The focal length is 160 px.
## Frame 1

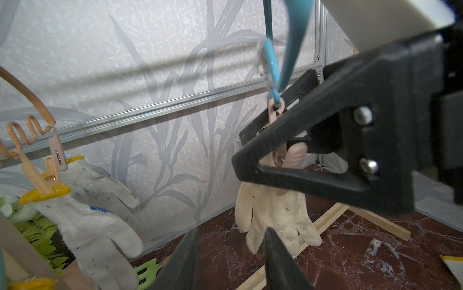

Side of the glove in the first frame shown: left.
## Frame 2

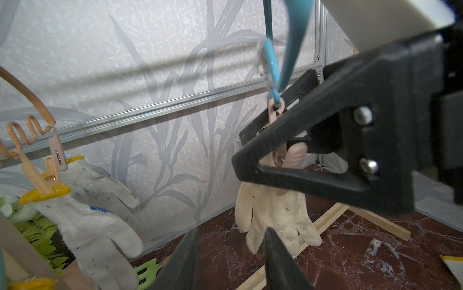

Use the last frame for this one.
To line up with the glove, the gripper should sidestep left.
